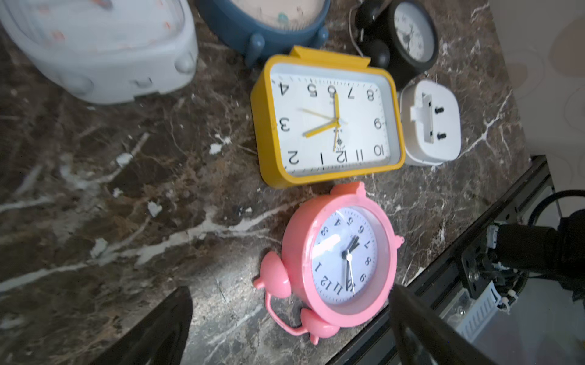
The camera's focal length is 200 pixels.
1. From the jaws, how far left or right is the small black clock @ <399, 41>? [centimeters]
I need to move sideways to line up with the small black clock @ <399, 41>, and the move is 11.4 cm right.
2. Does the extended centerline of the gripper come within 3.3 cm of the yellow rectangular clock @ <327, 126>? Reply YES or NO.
NO
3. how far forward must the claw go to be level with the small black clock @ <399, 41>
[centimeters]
The fingertips would come level with the small black clock @ <399, 41> after a forward move of 19.0 cm.
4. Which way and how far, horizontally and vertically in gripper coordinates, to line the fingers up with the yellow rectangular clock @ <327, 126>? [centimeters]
The alignment correction needed for the yellow rectangular clock @ <327, 126> in the end effector's frame is 3.4 cm right and 4.7 cm up.
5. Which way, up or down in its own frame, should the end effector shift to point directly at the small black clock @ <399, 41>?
In the gripper's frame, the vertical direction toward the small black clock @ <399, 41> is up.
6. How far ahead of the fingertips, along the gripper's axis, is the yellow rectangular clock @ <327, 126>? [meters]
Projected onto the approach axis, the distance from the fingertips to the yellow rectangular clock @ <327, 126> comes to 0.124 m.
